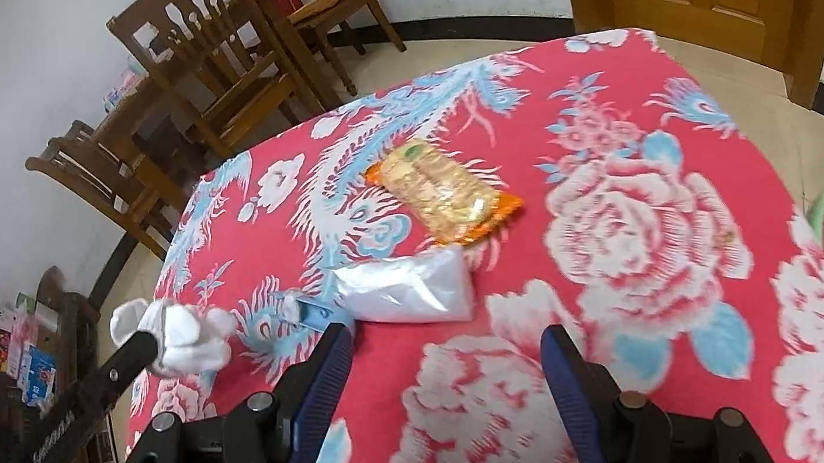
For reaching the orange-edged yellow snack packet, does the silvery plastic bag at 426,286 go up or down in the picture?
[A] down
[B] up
Answer: [B]
Is the silvery plastic bag at 426,286 less than 7cm wide from edge to edge?
[A] Yes
[B] No
Answer: [A]
